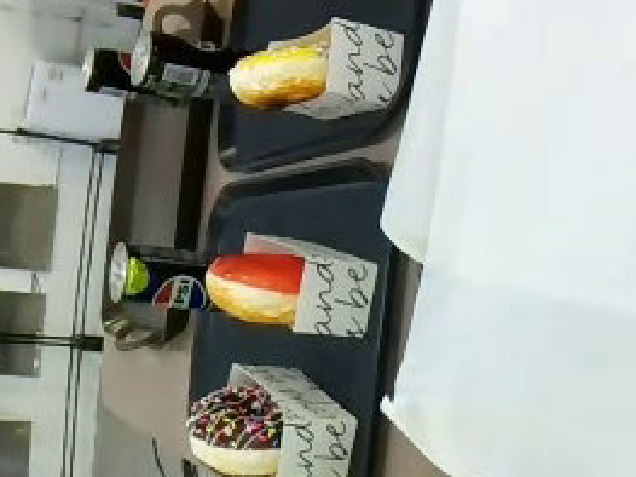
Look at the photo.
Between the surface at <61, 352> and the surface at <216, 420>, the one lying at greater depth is the surface at <61, 352>.
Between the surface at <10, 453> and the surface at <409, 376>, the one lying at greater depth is the surface at <10, 453>.
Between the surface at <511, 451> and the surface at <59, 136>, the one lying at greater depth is the surface at <59, 136>.
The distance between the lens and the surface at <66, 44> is 13ft.
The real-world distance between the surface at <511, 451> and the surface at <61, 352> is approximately 13ft.
